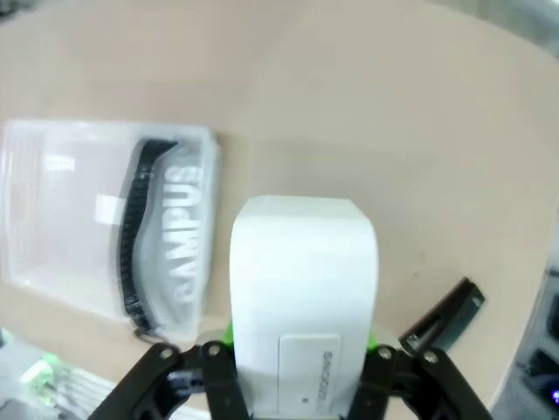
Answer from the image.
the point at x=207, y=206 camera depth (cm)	33.1
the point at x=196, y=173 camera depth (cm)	32.0
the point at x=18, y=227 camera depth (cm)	38.5
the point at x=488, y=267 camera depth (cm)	34.1
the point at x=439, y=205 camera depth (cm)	33.7
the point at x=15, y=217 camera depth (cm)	38.3
